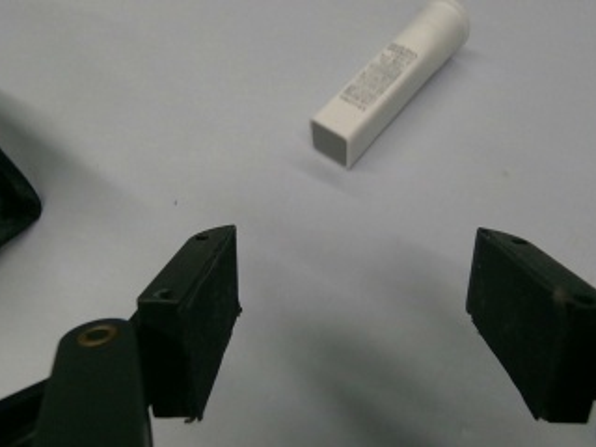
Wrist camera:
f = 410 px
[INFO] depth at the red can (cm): Can't see any red can
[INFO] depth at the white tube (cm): 15.8
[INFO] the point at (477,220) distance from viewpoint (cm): 15.0
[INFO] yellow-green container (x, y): No yellow-green container visible
